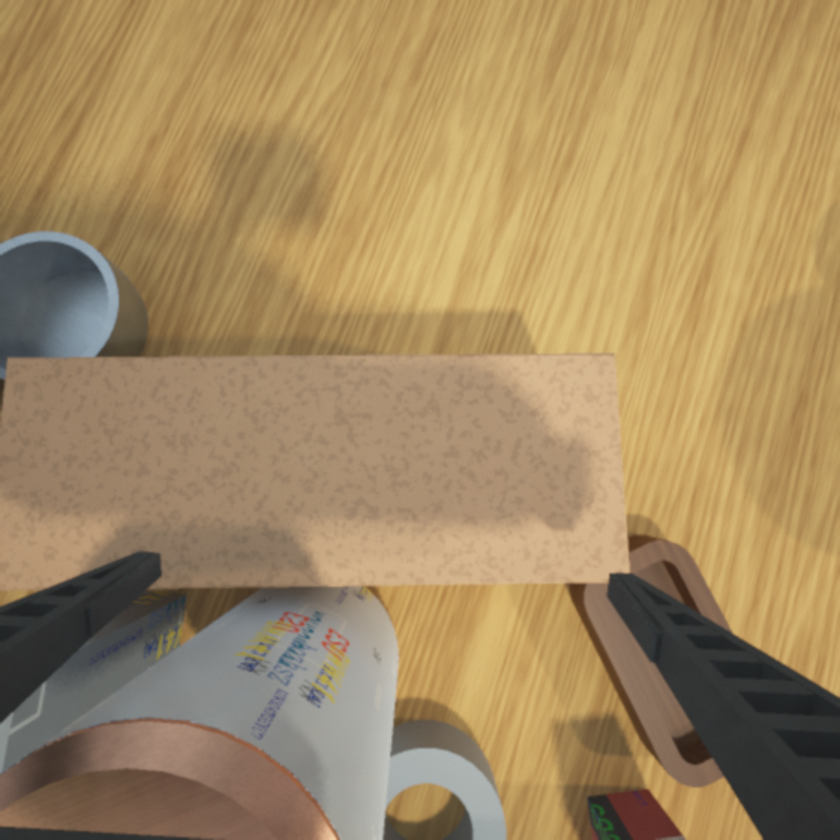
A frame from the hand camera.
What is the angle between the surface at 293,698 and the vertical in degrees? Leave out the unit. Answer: 0
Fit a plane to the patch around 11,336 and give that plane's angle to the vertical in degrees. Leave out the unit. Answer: 10
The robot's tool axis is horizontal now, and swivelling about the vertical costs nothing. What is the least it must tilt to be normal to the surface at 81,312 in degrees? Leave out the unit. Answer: 90
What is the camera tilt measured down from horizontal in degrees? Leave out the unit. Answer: 83
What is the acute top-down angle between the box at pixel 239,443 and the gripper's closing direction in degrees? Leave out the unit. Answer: 3
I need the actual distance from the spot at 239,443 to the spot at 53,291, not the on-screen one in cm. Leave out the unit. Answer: 14
